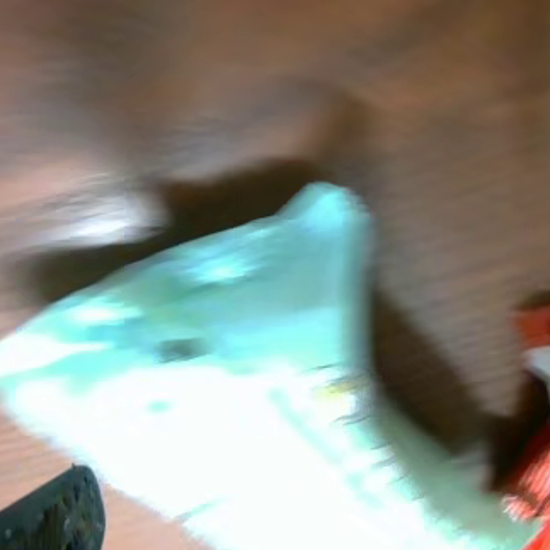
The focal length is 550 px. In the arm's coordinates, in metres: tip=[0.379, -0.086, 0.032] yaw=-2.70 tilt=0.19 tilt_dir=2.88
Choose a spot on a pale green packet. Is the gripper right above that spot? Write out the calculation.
Pale green packet: pixel (189, 375)
Going straight down, the gripper lands at: (326, 445)
Offset right in the image ≈ -0.024 m
Offset up in the image ≈ 0.016 m
Image right, in the arm's axes = (cos(yaw), sin(yaw)) = (cos(-2.70), sin(-2.70)) = (-0.904, -0.427)
Image up, in the arm's axes = (-sin(yaw), cos(yaw)) = (0.427, -0.904)
Move = offset right * image right + offset up * image up = -0.024 * (-0.904, -0.427) + 0.016 * (0.427, -0.904) = (0.029, -0.004) m
Target = tip + move = (0.379, -0.086) + (0.029, -0.004) = (0.408, -0.090) m
Length of the move = sqrt(0.029^2 + (-0.004)^2) = 0.029 m
Lined up (within 0.02 m)? 0.029 >= 0.02, so no
